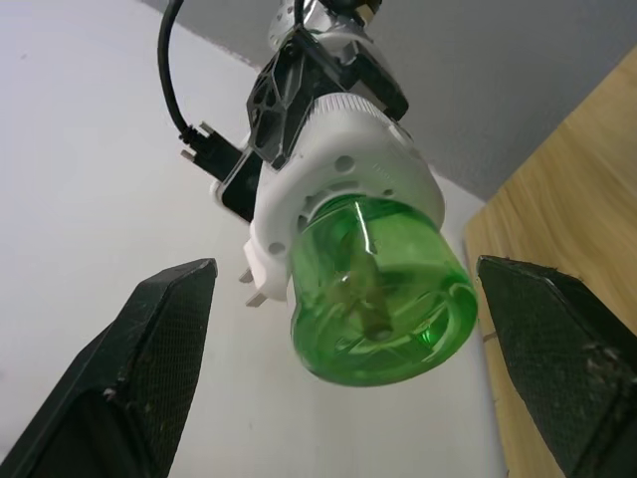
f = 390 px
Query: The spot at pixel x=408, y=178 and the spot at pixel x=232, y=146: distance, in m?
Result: 0.112m
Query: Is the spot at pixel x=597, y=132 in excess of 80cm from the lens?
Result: no
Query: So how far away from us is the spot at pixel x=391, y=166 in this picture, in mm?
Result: 121mm
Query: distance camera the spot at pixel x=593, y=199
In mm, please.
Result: 394mm
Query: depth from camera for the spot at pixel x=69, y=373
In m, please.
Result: 0.061m
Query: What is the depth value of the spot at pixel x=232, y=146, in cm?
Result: 20.5cm
